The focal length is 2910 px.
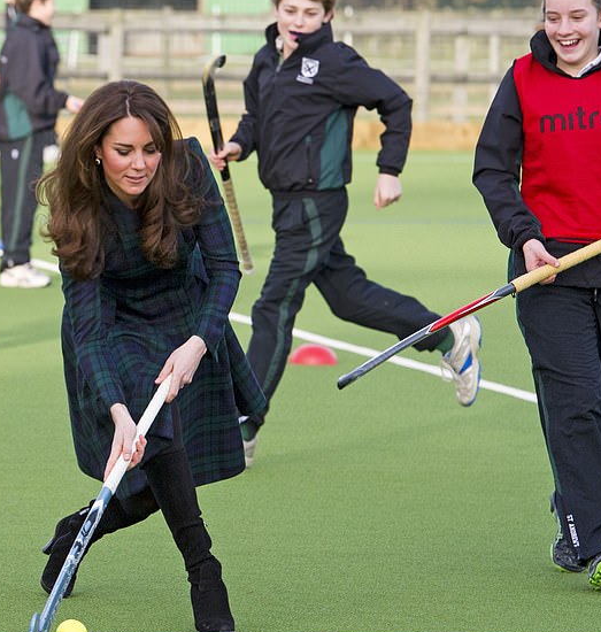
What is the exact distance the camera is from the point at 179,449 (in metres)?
7.63

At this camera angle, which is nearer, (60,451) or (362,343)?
(60,451)

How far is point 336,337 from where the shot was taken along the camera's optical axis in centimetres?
1593

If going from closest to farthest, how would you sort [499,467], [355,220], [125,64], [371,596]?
1. [371,596]
2. [499,467]
3. [355,220]
4. [125,64]

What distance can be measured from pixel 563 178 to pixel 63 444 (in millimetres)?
3770

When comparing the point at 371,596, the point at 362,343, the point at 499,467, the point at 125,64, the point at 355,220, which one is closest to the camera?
the point at 371,596

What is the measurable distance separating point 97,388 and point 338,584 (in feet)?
4.32

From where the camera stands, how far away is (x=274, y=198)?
1204cm

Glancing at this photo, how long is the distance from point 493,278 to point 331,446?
7.97m

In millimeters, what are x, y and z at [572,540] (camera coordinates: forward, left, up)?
(8594, -806, -665)

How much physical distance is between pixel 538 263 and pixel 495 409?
4543 mm

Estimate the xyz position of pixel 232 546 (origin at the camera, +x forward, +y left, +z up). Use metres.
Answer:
(9.27, 0.22, -0.73)

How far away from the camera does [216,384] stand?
26.1ft

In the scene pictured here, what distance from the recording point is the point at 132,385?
772cm

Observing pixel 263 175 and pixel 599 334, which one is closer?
pixel 599 334

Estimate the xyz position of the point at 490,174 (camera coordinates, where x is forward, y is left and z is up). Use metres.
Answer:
(8.69, -0.57, 0.42)

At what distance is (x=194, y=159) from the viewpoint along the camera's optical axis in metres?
7.79

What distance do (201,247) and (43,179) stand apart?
0.48 m

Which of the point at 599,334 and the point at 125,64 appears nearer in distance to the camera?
the point at 599,334

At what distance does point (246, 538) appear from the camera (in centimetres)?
945

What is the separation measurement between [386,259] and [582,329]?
1284cm

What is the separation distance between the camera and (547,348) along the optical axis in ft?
28.3

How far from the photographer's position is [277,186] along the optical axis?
1188 cm
